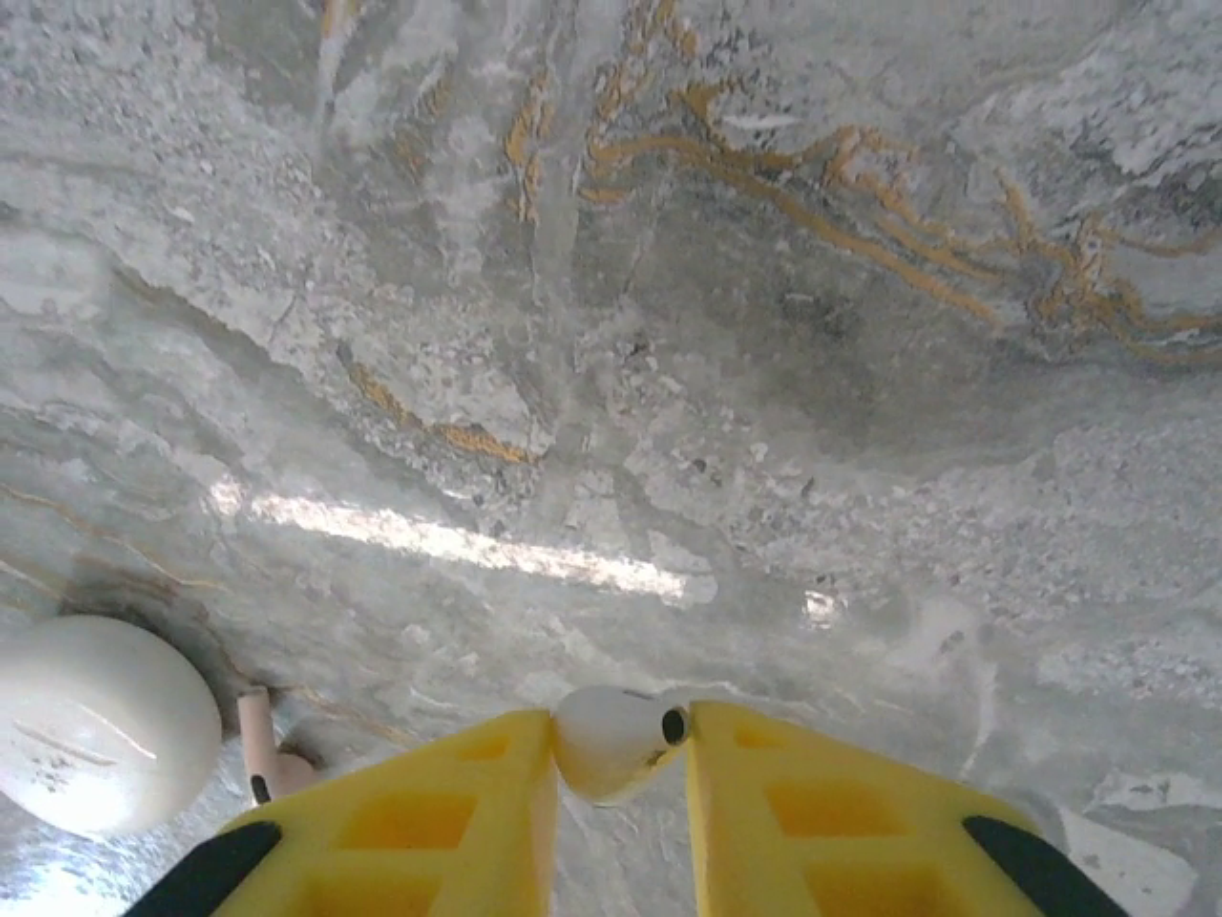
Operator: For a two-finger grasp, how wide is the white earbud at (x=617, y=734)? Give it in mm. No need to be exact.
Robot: 14 millimeters
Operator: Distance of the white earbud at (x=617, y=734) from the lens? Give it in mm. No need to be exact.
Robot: 90 millimeters
